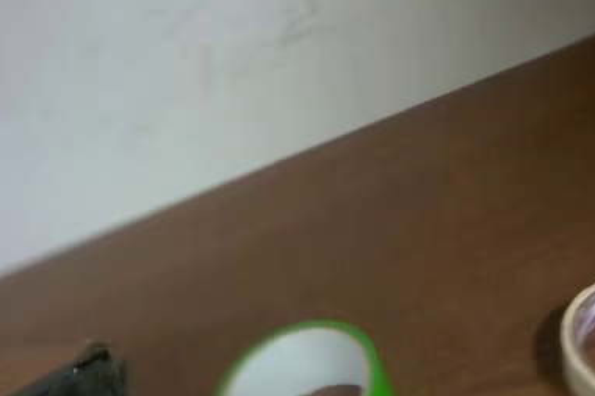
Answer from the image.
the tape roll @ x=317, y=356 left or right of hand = left
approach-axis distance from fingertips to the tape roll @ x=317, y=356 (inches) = 6.3
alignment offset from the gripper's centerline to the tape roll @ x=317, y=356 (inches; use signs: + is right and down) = (-1.3, 5.6)
